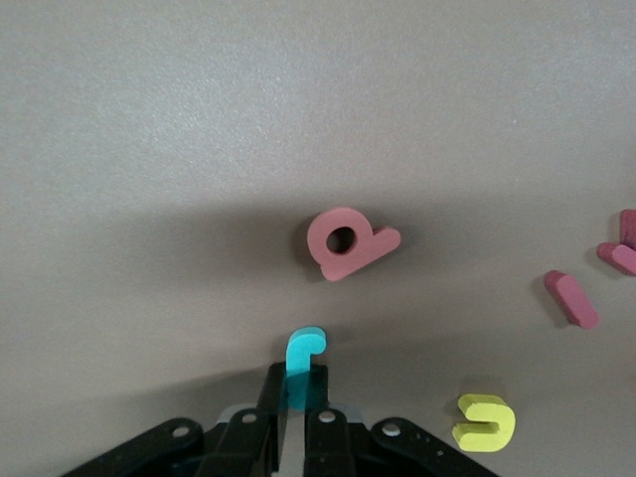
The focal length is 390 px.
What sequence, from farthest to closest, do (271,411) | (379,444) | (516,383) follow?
(516,383)
(271,411)
(379,444)

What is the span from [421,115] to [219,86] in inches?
2.96

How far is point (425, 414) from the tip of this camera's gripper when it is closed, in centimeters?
5.8

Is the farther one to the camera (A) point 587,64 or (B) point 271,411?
(A) point 587,64

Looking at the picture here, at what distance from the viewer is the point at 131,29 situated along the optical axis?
0.129m

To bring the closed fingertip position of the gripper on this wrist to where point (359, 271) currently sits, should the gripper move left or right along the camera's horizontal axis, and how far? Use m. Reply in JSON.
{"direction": "right", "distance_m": 0.025}

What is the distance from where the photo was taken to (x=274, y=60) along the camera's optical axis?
13.6 centimetres

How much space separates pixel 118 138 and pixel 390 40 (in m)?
0.103

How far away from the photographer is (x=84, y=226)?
13.8 cm

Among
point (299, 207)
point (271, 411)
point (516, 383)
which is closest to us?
point (271, 411)

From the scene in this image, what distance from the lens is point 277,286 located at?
150 mm

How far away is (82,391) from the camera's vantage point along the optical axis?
0.487 ft

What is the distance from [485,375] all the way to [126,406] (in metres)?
0.150

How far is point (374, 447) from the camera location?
10.8cm

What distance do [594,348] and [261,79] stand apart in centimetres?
18.3

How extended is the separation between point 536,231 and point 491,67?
0.223 feet

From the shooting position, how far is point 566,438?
0.588 feet

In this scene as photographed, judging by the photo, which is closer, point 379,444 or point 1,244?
point 379,444

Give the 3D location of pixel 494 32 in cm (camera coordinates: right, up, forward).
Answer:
(6.5, 7.9, 14.3)

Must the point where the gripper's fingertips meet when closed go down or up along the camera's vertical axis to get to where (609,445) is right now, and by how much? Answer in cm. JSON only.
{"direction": "down", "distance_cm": 3.5}

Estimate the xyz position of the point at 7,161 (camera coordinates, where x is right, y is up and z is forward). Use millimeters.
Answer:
(-108, 28, 132)

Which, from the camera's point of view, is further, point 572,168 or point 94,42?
point 572,168

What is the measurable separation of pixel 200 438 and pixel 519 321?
0.135m

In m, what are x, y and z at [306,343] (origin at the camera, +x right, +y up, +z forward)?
(-0.006, -0.039, 0.149)

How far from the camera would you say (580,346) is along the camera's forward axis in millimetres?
172

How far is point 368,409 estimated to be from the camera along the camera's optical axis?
0.164 metres

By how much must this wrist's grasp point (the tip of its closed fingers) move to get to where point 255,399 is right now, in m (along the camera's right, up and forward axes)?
(-0.016, -0.002, -0.007)
